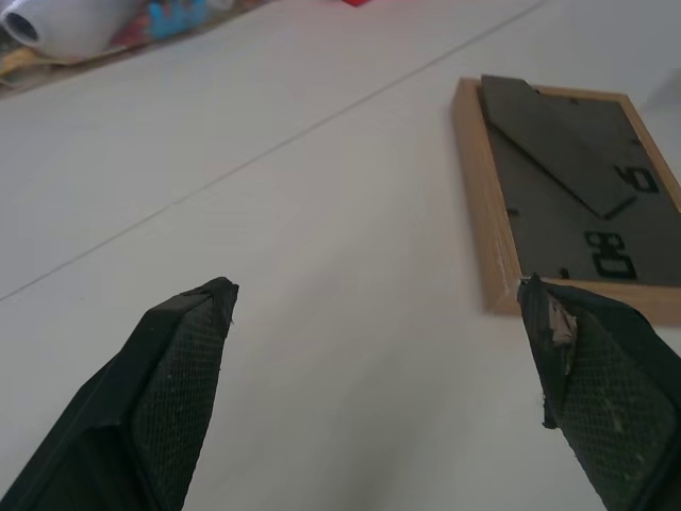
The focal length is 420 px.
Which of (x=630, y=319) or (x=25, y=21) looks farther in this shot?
(x=25, y=21)

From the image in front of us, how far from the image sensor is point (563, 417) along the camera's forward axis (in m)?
0.08

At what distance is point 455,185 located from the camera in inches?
9.69

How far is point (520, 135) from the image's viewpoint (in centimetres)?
24.7

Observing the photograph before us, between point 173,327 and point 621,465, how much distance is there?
0.08 meters

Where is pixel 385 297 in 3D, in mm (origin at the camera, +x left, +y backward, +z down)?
(-22, -203, 20)

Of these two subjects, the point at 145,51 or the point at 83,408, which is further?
the point at 145,51

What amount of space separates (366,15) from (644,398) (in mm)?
359

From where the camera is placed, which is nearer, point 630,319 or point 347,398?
point 630,319

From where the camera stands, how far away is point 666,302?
0.641 feet

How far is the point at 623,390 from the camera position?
65 mm

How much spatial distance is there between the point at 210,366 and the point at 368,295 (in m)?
0.12

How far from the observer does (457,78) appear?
304 millimetres

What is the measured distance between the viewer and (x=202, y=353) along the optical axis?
3.24 inches

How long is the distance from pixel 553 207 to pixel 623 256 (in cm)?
4.1

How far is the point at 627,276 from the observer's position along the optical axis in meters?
0.20

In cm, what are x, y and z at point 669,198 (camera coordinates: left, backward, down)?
(-18.6, -23.3, -3.3)

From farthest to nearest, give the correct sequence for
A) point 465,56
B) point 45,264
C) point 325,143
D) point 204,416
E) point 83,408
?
point 465,56
point 325,143
point 45,264
point 204,416
point 83,408

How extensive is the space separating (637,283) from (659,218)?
5.1 centimetres

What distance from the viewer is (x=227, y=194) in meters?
0.23

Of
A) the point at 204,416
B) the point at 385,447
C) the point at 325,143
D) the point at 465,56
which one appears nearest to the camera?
the point at 204,416

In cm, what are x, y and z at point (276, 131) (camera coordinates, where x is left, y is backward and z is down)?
(4.0, -26.2, -7.9)

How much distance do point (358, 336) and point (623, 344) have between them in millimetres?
129
